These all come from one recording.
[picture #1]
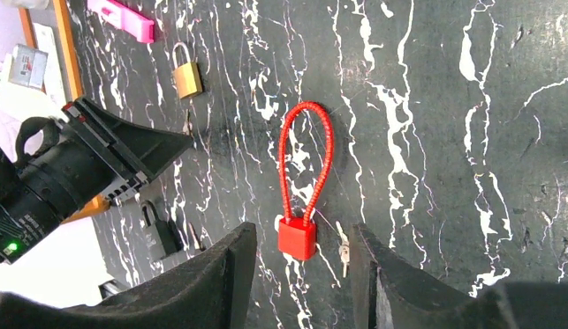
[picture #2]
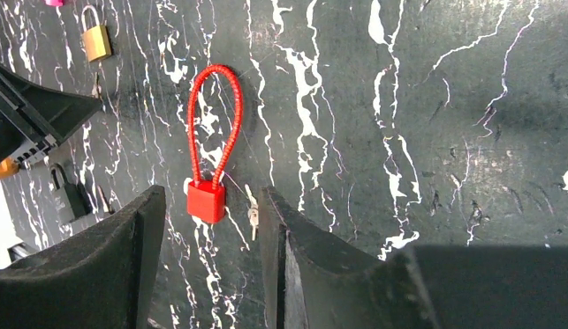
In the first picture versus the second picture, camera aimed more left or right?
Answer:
left
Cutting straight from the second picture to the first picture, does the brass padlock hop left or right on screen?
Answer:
right
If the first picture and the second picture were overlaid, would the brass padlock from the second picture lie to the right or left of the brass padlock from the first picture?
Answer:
left
